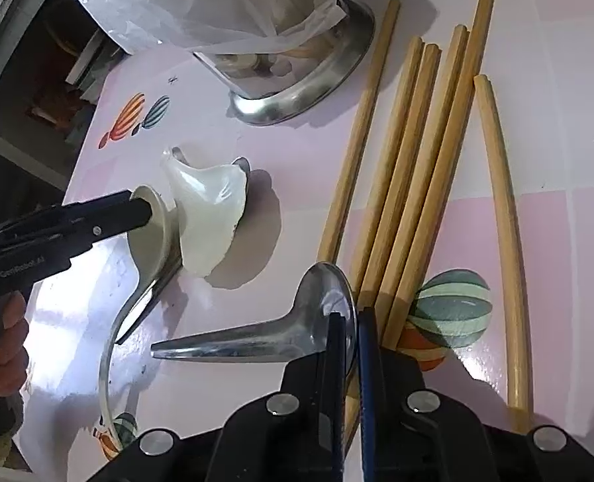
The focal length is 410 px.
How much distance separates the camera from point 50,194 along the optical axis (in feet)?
3.890

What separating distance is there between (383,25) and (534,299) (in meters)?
0.187

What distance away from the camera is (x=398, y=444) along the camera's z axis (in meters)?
0.072

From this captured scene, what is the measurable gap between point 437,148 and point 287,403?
13.3cm

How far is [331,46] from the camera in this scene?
228 millimetres

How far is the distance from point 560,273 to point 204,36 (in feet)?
0.641

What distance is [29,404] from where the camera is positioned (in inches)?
13.27

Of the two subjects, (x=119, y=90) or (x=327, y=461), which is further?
(x=119, y=90)

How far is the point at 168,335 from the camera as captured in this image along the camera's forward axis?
23.6 centimetres

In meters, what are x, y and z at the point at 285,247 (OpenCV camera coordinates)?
(-0.006, 0.003, 0.206)

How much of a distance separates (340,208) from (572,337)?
0.384 ft

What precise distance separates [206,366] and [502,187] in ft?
0.555

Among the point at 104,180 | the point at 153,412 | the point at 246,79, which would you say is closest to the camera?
the point at 153,412

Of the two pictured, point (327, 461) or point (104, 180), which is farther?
point (104, 180)

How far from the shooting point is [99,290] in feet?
1.037

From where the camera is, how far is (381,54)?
0.710 feet

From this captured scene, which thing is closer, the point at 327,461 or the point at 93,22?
the point at 327,461

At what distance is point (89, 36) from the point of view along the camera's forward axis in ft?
3.424

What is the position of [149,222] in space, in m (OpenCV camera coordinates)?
(-0.097, -0.011, 0.256)

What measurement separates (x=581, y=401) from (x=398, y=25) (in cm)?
22.5

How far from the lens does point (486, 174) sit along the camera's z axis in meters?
0.154

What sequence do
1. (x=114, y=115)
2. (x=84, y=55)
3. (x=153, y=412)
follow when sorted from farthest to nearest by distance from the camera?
(x=84, y=55)
(x=114, y=115)
(x=153, y=412)

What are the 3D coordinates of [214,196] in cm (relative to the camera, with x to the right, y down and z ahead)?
(-4.6, -2.4, 22.1)
